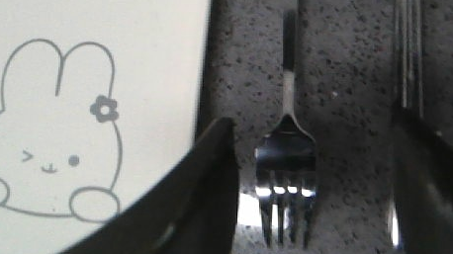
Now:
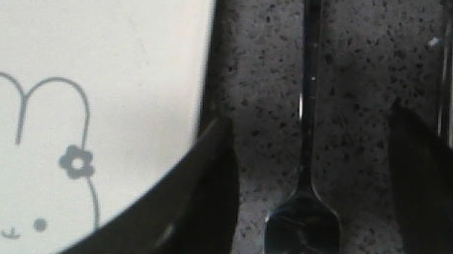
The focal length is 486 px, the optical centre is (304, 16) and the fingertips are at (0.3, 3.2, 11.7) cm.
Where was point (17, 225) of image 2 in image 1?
[54, 162]
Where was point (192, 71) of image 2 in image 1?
[196, 35]
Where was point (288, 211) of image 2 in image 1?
[274, 137]
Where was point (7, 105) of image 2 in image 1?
[49, 65]
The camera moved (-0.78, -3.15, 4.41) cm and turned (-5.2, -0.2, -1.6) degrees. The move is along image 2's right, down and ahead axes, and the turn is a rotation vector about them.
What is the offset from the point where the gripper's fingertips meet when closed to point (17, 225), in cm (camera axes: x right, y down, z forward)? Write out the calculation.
In image 1: (54, 162)
Lens distortion: small
Without the rotation = (54, 162) rotated by (5.2, 0.2, 1.6) degrees = (58, 108)
Parallax in y = 108 - 225 = -117 px
Pixels from centre = 108 - 16 = 92 px
Depth = (focal length * move down - pixels from centre * move ahead) / parallax = (486 * (-3.15) - 92 * 4.41) / (-117) = (-1530.9 - 405.72) / (-117) = -1936.62 / (-117) = 16.6 cm
Right of the camera = (x - centre x) * depth / focal length = (17 - 304) * 16.6 / 486 = -9.8 cm
Down from the camera = (y - centre y) * depth / focal length = (225 - 16) * 16.6 / 486 = 7.1 cm
From the fingertips = (right, down, depth) - fingertips = (-9.8, 7.1, 16.6) - (0.3, 3.2, 11.7) = (-10.1, 3.9, 4.9) cm
Would the fingertips close on that exact spot? no
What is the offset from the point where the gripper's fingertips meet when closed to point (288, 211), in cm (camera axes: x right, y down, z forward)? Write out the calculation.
In image 1: (274, 137)
Lens distortion: small
Without the rotation = (274, 137) rotated by (5.2, 0.2, 1.6) degrees = (274, 90)
Parallax in y = 90 - 211 = -121 px
Pixels from centre = 90 - 16 = 74 px
Depth = (focal length * move down - pixels from centre * move ahead) / parallax = (486 * (-3.15) - 74 * 4.41) / (-121) = (-1530.9 - 326.34) / (-121) = -1857.24 / (-121) = 15.3 cm
Right of the camera = (x - centre x) * depth / focal length = (288 - 304) * 15.3 / 486 = -0.5 cm
Down from the camera = (y - centre y) * depth / focal length = (211 - 16) * 15.3 / 486 = 6.1 cm
From the fingertips = (right, down, depth) - fingertips = (-0.5, 6.1, 15.3) - (0.3, 3.2, 11.7) = (-0.8, 2.9, 3.6) cm
Would the fingertips close on that exact spot? no
